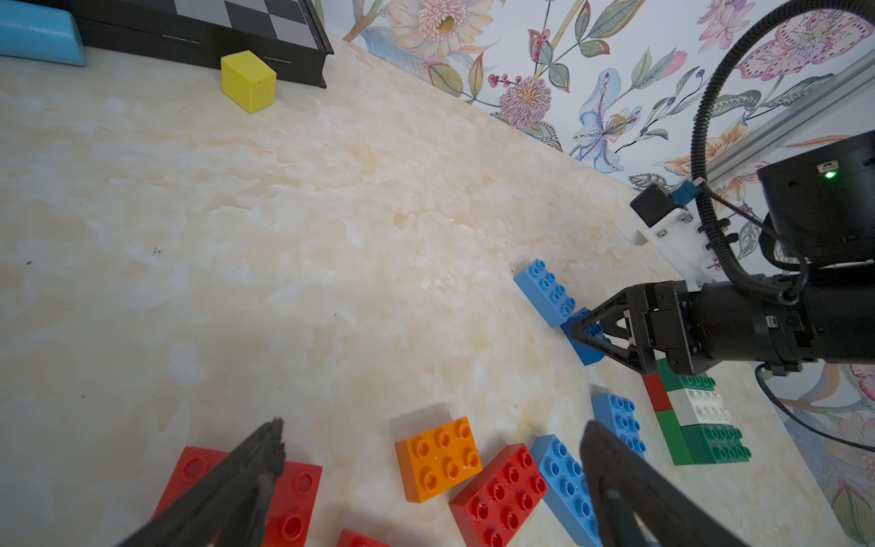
Query: Suppose a robot drags the light blue brick at (612, 409) a little to the right. Relative to the image, is that toward the centre or away from the centre?
Options: toward the centre | away from the centre
Result: away from the centre
Query: Suppose the lens faces north horizontally: is the light blue brick at (612, 409) more to the east or west of the image centre?
Options: west | east
Result: east
